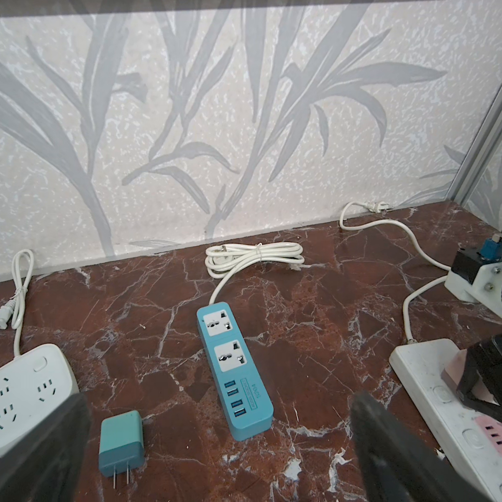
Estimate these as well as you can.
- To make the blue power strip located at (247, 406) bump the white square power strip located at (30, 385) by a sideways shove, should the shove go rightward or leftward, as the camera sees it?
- Leftward.
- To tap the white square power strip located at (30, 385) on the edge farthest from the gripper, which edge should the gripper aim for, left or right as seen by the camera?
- Left.
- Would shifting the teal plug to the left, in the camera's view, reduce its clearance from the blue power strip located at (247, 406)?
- No.
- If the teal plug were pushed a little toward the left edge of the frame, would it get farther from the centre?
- Yes.
